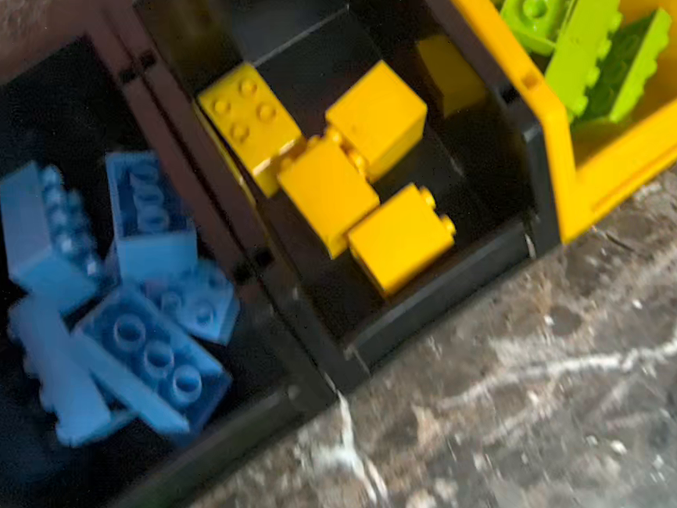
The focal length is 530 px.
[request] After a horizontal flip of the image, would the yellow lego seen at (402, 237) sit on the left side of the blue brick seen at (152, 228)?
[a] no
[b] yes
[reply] [b] yes
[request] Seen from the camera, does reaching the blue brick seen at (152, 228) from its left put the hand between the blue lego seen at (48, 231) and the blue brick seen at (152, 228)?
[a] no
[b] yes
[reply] [b] yes
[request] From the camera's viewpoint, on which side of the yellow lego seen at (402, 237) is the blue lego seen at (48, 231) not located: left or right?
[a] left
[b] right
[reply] [b] right
